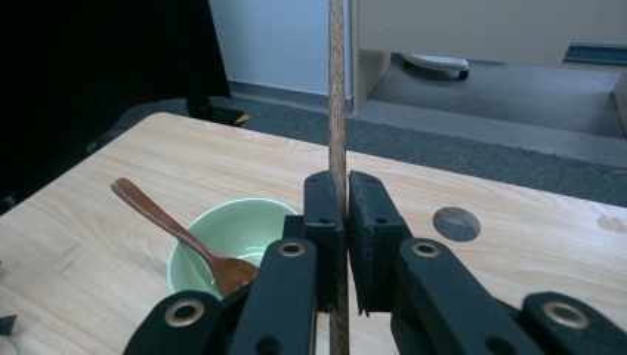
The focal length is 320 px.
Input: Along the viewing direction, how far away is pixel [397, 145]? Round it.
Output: Its depth is about 1.4 metres.
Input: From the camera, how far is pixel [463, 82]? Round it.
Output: Depth: 1.8 metres.
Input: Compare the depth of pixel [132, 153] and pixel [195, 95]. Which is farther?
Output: Pixel [195, 95].
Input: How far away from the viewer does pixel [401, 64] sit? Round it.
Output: About 2.0 metres from the camera.
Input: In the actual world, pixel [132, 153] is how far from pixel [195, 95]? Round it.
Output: The distance is about 1.1 metres.
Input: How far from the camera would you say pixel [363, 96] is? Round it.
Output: It's about 1.7 metres away.
